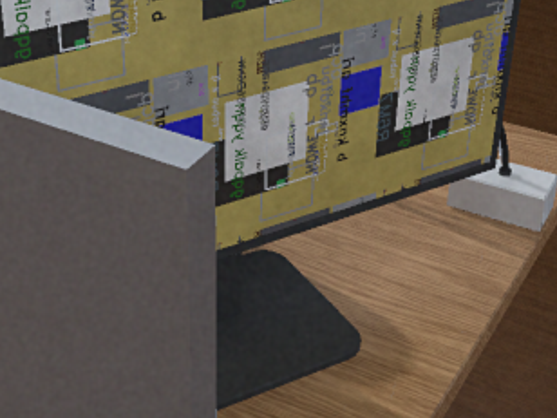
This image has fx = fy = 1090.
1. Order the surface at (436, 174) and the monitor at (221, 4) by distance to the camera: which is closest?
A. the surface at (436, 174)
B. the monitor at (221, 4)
B
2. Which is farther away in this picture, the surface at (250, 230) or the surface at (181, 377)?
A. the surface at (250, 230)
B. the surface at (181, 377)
A
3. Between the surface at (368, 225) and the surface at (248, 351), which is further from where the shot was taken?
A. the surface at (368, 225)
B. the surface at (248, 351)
A
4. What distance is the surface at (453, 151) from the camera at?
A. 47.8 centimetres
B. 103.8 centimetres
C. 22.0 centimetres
B
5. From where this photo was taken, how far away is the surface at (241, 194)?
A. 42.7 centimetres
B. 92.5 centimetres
B
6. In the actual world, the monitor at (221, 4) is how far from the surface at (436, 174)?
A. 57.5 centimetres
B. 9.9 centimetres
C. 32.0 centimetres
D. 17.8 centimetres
C
